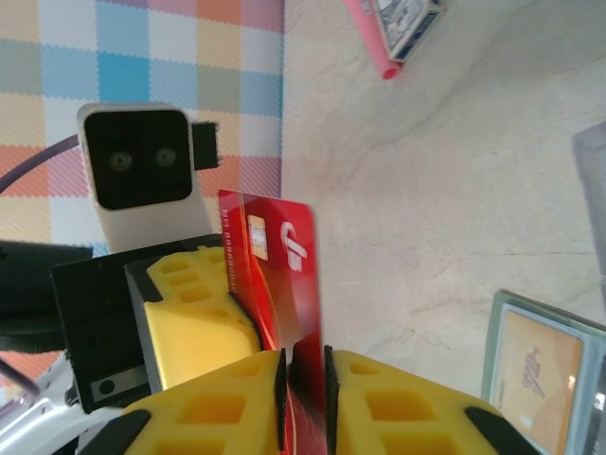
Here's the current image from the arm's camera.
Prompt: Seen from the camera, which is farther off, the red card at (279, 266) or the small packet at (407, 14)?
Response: small packet

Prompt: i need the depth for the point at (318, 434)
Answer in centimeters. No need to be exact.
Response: 9

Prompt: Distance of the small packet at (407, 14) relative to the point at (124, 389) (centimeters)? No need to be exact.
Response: 39

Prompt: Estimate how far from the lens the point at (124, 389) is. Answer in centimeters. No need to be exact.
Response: 16

